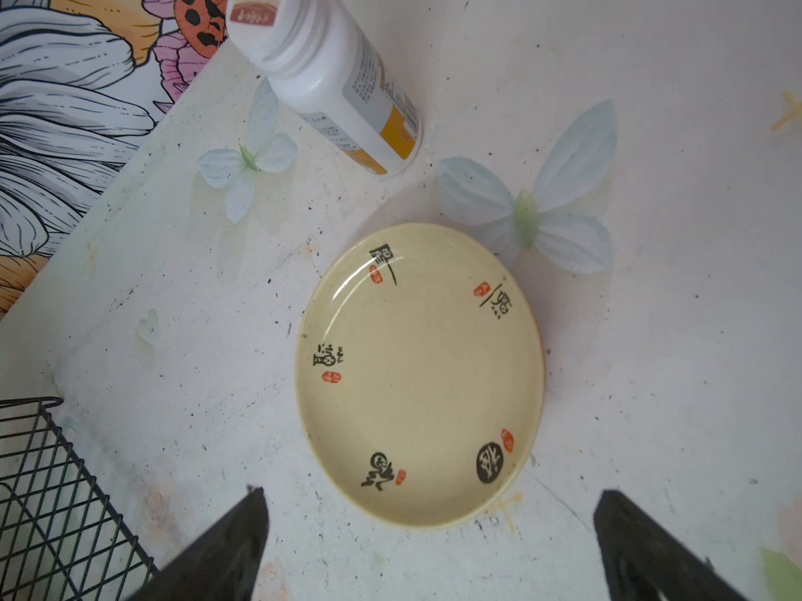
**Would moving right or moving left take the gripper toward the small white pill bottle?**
left

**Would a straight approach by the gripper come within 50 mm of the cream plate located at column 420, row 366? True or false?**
true

